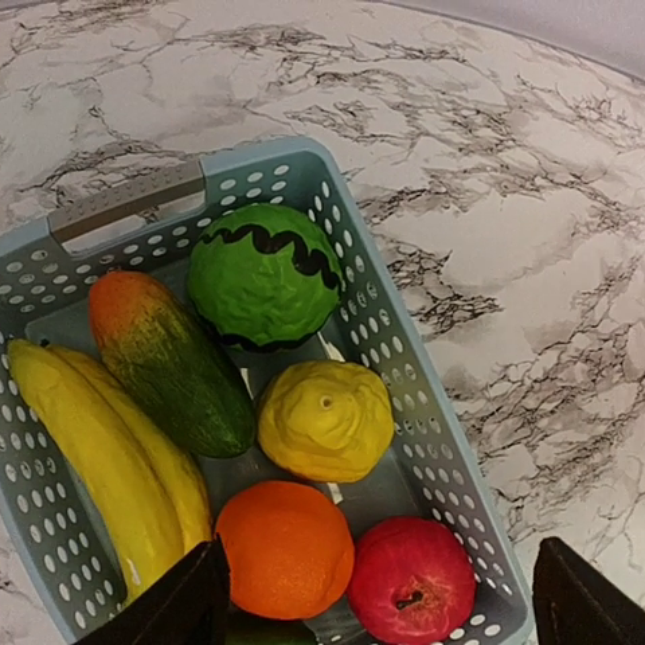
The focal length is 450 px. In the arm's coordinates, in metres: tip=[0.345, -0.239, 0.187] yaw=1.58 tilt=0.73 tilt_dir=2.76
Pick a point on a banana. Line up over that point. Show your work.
Banana: pixel (93, 437)
Spot straight below the gripper: (298, 497)
Error right in the image ≈ -0.098 m
Error up in the image ≈ 0.025 m
Image right, in the arm's axes = (cos(yaw), sin(yaw)) = (cos(1.58), sin(1.58)) = (-0.009, 1.000)
Image up, in the arm's axes = (-sin(yaw), cos(yaw)) = (-1.000, -0.009)
Move = error right * image right + error up * image up = -0.098 * (-0.009, 1.000) + 0.025 * (-1.000, -0.009) = (-0.024, -0.098) m
Target = tip + move = (0.345, -0.239) + (-0.024, -0.098) = (0.321, -0.337) m
Distance to move = sqrt((-0.024)^2 + (-0.098)^2) = 0.101 m
Lined up before the move (within 0.02 m)? 0.101 >= 0.02, so no
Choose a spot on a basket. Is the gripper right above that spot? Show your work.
Basket: pixel (19, 285)
Spot straight below the gripper: (298, 497)
Error right in the image ≈ -0.155 m
Error up in the image ≈ 0.098 m
Image right, in the arm's axes = (cos(yaw), sin(yaw)) = (cos(1.58), sin(1.58)) = (-0.009, 1.000)
Image up, in the arm's axes = (-sin(yaw), cos(yaw)) = (-1.000, -0.009)
Move = error right * image right + error up * image up = -0.155 * (-0.009, 1.000) + 0.098 * (-1.000, -0.009) = (-0.097, -0.156) m
Target = tip + move = (0.345, -0.239) + (-0.097, -0.156) = (0.248, -0.395) m
Distance to move = sqrt((-0.097)^2 + (-0.156)^2) = 0.184 m
Lined up (within 0.02 m)? 0.184 >= 0.02, so no
